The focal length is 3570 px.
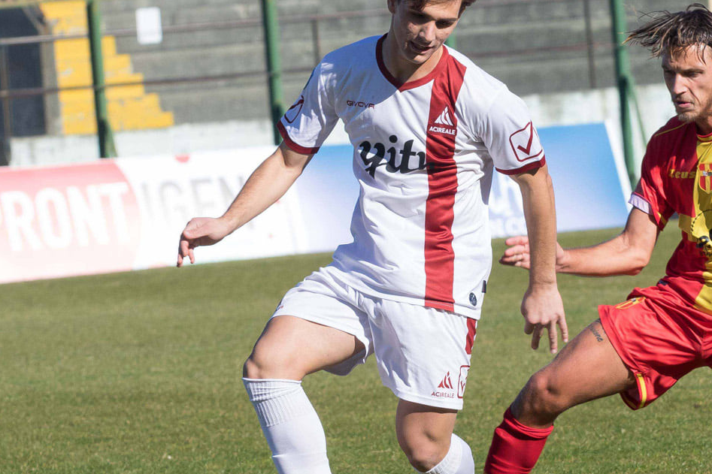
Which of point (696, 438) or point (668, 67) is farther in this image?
point (696, 438)

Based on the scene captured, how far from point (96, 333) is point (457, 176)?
14.4 meters

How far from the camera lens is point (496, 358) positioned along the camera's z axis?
20.7 metres

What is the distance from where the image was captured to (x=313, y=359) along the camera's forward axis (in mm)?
10543

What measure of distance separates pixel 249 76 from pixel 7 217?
1020cm

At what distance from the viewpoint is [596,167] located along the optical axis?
37115 millimetres

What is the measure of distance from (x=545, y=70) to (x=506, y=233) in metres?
11.0

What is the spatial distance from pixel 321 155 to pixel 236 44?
9.87m

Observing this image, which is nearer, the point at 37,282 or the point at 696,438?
the point at 696,438

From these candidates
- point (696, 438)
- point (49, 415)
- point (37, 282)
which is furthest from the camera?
point (37, 282)

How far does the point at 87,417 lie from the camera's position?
17.7 metres

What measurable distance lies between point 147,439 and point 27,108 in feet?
86.5

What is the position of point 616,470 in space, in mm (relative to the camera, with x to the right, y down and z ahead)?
(999, 898, 13706)

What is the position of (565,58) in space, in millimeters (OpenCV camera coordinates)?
(2701, -2312, 46166)

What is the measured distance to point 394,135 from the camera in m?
10.6

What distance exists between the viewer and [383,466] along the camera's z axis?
14593mm

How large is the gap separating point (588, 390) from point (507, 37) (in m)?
35.7

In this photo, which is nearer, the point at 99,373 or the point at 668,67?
the point at 668,67

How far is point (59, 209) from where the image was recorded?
34.3m

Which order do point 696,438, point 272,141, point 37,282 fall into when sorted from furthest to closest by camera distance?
point 272,141, point 37,282, point 696,438

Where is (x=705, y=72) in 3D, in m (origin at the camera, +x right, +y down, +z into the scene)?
(1.07, -0.50, 10.90)

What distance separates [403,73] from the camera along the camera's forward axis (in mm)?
10624

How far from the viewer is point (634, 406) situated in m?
11.5
